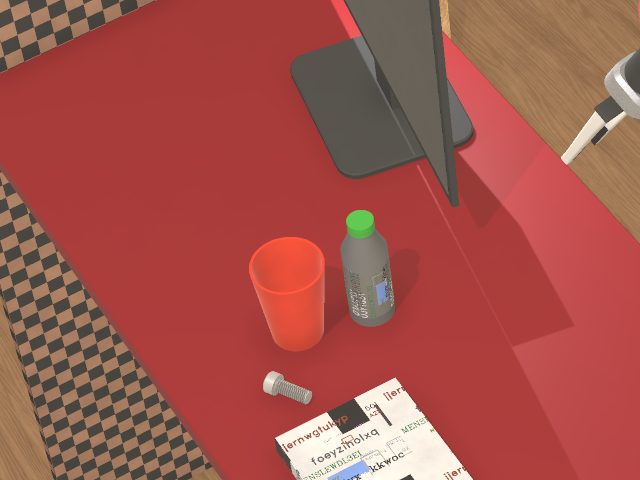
**Find the depth of the bottle near (367, 271). A rough figure will do. Tell me briefly.**
Looks like 3.0 m.

**Along the viewing direction, how far away is point (480, 63)? A rough figure will do. Tell me briefly.**
The depth is 4.7 m.

**Estimate the camera's range to the cup near (291, 290). A rough figure will do. Tell me briefly.**
The cup near (291, 290) sits about 3.1 m away.

**Need depth of the monitor near (386, 93) from the camera. A rough figure will do. Tell me briefly.**
The camera is 3.3 m from the monitor near (386, 93).

